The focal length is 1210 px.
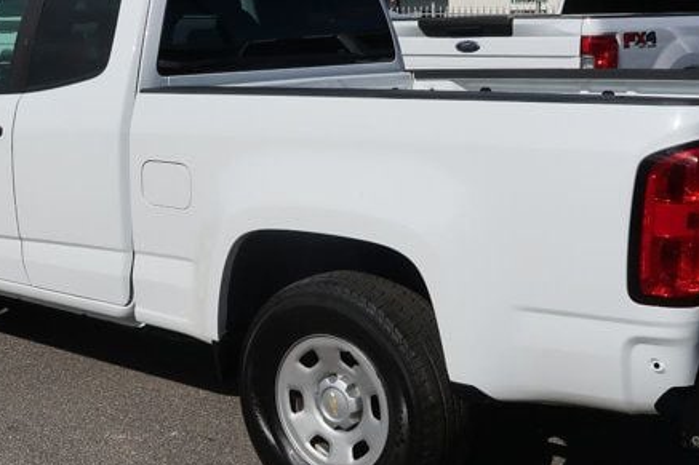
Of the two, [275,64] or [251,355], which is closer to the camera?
[251,355]

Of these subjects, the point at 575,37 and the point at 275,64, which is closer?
the point at 275,64

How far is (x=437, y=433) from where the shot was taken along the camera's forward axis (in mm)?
3676

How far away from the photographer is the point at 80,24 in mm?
4834

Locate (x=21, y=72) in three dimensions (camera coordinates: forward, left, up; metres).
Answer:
(4.98, 1.37, 0.67)

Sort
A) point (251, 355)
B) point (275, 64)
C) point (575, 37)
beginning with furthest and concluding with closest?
point (575, 37) > point (275, 64) > point (251, 355)

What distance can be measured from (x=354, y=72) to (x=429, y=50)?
340cm

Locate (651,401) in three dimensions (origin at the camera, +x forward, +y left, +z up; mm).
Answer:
(3360, -829, -465)

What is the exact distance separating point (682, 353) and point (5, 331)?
416cm

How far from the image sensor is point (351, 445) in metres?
3.99

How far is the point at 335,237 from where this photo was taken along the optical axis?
3.96 m

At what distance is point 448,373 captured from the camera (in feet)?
12.0

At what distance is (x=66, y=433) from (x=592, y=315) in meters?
2.46

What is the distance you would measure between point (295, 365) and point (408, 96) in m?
1.00

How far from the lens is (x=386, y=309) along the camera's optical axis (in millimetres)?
3722

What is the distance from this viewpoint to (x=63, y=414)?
5116mm

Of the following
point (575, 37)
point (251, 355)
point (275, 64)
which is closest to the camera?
point (251, 355)

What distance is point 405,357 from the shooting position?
3.66 metres

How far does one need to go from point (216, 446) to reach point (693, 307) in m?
2.16

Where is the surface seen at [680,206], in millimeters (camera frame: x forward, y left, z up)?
(3190, -865, 68)

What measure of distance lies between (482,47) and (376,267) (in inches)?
186

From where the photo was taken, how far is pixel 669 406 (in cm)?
339
